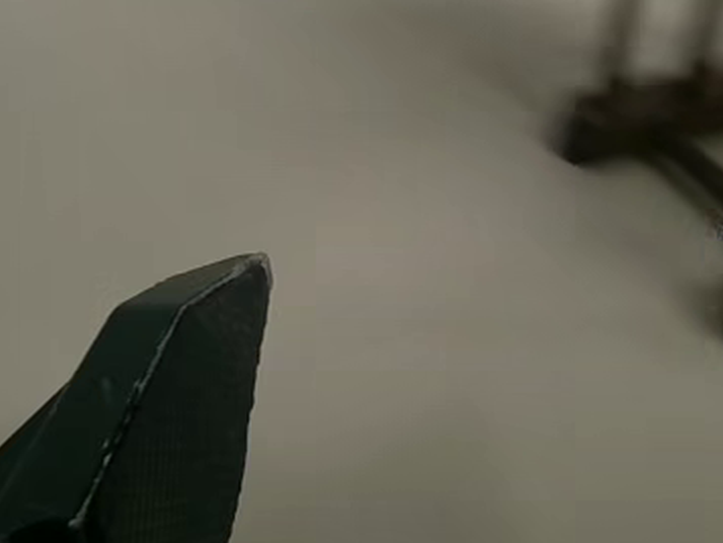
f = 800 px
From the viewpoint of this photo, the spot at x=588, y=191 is 25.8 centimeters away.
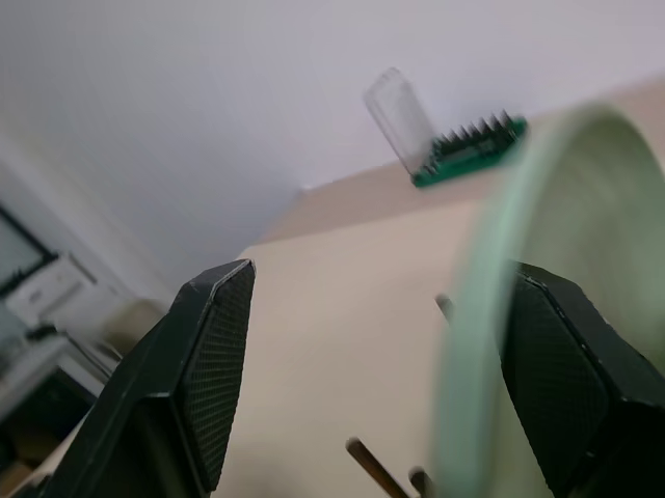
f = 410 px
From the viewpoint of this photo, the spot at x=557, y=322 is 6.9 centimeters away.
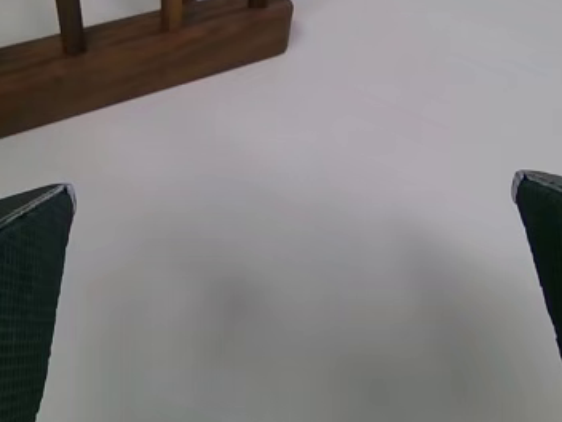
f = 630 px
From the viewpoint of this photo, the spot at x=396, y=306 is 17.2 centimeters away.
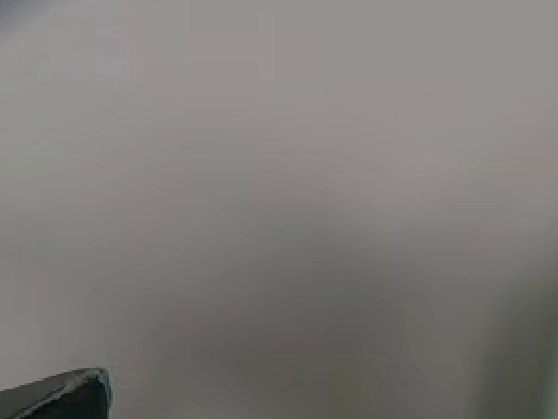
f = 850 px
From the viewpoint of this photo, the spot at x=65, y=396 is 8.9 centimeters away.
